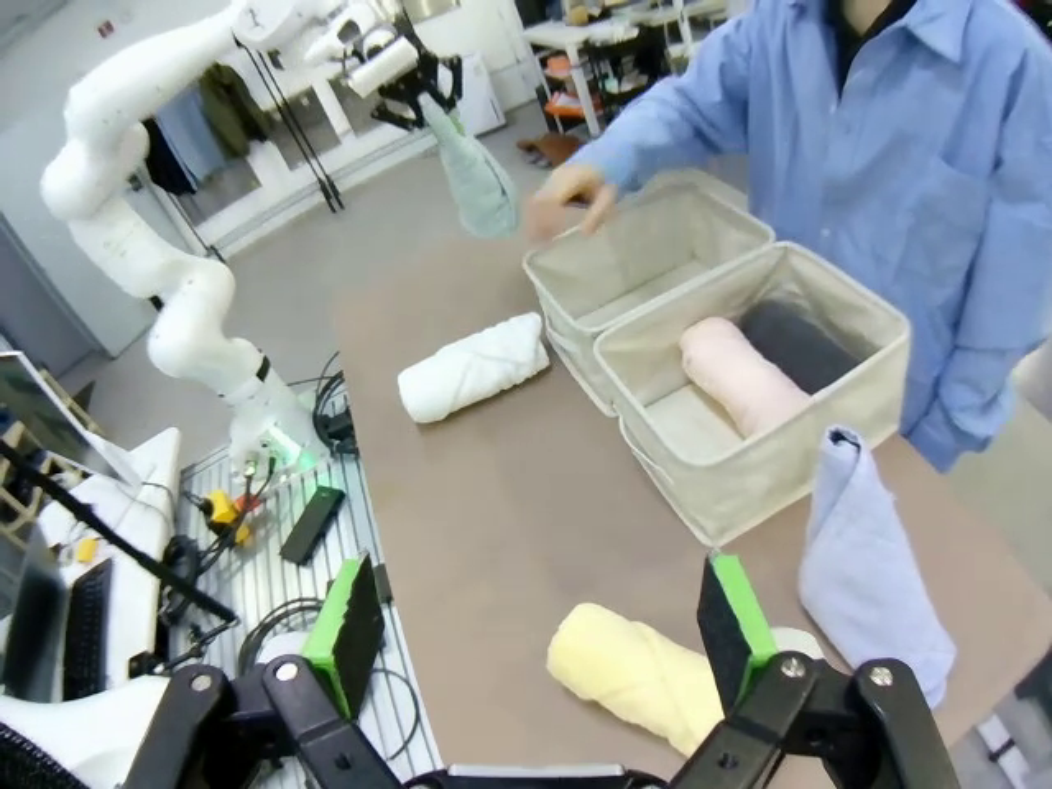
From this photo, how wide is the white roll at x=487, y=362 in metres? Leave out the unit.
0.086

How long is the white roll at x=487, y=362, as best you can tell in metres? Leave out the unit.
0.203

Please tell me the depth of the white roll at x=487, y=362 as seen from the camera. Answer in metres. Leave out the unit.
0.794

